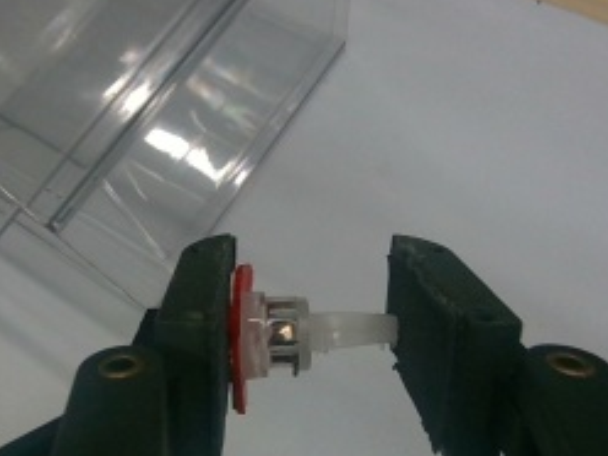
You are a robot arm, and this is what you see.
- Which object has the greater depth, the surface at column 248, row 337 or the surface at column 474, row 131?
- the surface at column 474, row 131
- Which object has the greater depth, the surface at column 383, row 52 or the surface at column 182, row 440?
- the surface at column 383, row 52
- Which object has the greater depth, the surface at column 79, row 224 or the surface at column 261, row 312?
- the surface at column 79, row 224
- What's the z-distance of the surface at column 219, row 128 from the camera, in centimeters?
- 29.3 cm
- what is distance between the surface at column 474, row 131 and the surface at column 79, row 224
Use centimeters.
- 21.4 cm
- How long would a straight line from the surface at column 383, row 52 to the surface at column 219, row 128 be, in centimeters?
- 10.3 cm
